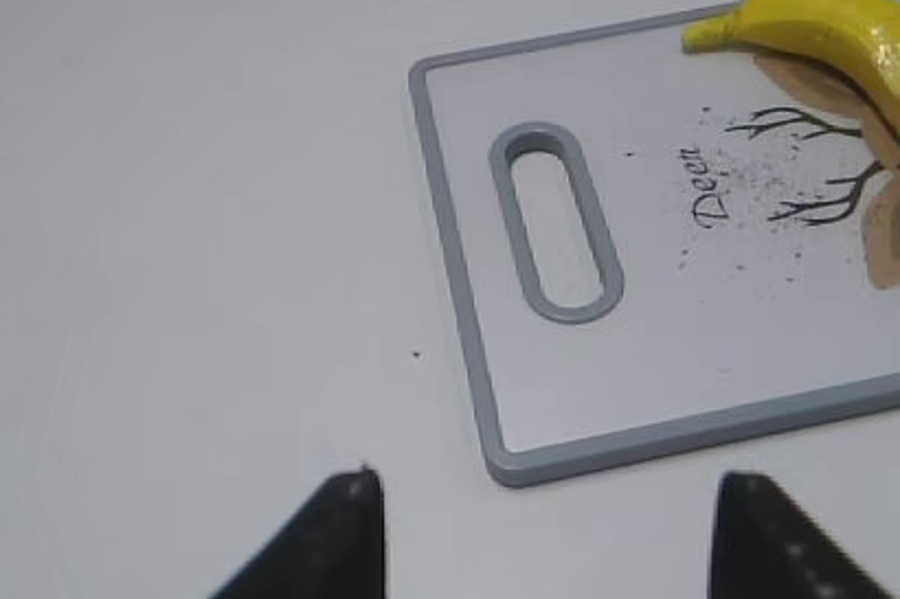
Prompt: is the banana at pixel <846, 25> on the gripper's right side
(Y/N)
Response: Y

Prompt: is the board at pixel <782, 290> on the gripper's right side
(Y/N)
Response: Y

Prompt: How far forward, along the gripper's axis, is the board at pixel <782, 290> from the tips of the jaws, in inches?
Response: 11.2 inches

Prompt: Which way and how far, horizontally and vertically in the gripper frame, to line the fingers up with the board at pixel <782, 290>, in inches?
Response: right by 3.7 inches, down by 3.2 inches

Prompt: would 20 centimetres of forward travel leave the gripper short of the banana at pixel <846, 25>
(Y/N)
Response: Y

